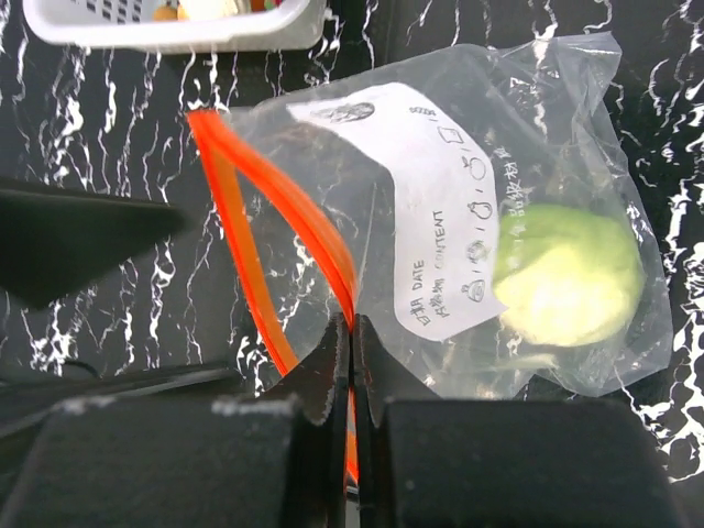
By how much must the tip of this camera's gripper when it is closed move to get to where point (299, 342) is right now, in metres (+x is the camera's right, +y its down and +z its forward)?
(-0.050, 0.048, 0.243)

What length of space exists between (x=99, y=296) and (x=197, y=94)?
9.44 inches

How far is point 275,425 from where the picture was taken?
1.35 inches

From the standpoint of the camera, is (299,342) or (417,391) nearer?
(417,391)

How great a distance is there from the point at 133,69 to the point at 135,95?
27mm

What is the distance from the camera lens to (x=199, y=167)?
1.398ft

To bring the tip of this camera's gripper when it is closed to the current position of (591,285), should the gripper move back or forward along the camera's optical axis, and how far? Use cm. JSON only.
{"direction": "forward", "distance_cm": 10.8}

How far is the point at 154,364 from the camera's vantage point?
0.441 m

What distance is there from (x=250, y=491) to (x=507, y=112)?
340 mm

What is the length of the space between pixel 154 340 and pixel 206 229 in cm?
12.9

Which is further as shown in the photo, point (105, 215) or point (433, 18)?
point (433, 18)

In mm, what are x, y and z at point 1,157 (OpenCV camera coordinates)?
(-423, -132, 508)

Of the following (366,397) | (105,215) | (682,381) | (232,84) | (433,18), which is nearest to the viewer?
(366,397)

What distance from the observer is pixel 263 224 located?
40.5cm

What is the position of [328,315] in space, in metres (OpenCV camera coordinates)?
(-0.025, 0.041, 0.385)

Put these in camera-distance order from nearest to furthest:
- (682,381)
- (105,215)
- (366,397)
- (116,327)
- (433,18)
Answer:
(366,397)
(105,215)
(682,381)
(433,18)
(116,327)

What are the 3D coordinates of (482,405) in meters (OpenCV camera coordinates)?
(0.010, 0.011, 0.034)

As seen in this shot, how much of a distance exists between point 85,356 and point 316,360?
473 mm

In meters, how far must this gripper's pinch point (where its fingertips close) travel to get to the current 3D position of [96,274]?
0.116

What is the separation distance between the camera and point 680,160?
30.7cm

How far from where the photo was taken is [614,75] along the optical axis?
1.046ft

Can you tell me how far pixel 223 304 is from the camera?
0.417m

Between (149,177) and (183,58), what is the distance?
125mm

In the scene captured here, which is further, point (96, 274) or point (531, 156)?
point (531, 156)

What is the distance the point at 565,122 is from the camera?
31.7 cm

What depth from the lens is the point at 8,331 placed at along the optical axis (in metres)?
0.504

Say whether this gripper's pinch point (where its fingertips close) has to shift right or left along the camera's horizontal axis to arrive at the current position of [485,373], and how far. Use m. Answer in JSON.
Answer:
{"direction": "right", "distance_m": 0.102}
